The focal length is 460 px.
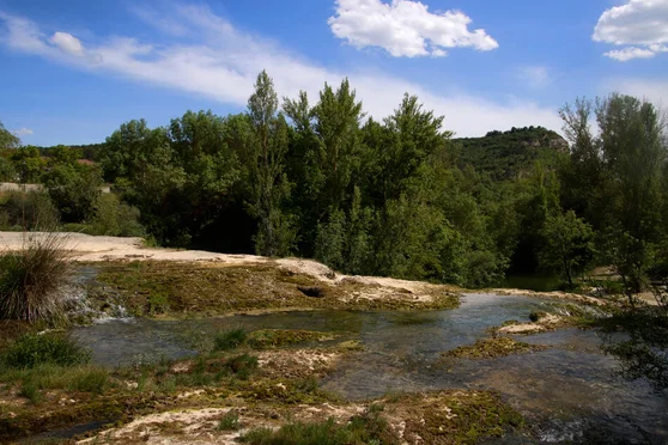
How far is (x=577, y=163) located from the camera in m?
34.5

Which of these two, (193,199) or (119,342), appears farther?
(193,199)

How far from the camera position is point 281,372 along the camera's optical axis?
8.63m

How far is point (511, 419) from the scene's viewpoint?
7055mm

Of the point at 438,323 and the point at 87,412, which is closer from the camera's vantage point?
the point at 87,412

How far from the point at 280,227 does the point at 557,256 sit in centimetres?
1736

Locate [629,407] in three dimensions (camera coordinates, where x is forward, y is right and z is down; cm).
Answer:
(787, 505, 316)

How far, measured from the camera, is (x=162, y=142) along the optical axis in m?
48.5

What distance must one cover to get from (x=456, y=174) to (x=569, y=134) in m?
20.3

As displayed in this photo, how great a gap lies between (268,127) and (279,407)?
24.7 m

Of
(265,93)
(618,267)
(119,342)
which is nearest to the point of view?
(119,342)

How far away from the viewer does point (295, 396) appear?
741 centimetres

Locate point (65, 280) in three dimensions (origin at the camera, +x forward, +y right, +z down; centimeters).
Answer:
(1143, -674, 145)

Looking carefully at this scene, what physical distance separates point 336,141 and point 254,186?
6.31m

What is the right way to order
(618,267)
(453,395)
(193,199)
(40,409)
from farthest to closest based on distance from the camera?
(193,199) → (618,267) → (453,395) → (40,409)

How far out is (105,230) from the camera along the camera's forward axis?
30.5 metres

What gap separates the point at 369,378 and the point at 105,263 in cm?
1395

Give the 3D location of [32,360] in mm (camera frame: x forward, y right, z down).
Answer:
(7844, -5175, 2374)

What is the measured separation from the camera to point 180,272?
1690 centimetres

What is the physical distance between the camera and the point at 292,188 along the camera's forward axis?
3175cm

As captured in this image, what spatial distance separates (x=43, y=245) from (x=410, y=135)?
2459 centimetres

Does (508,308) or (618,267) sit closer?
(618,267)

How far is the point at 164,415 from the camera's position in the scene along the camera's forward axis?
238 inches
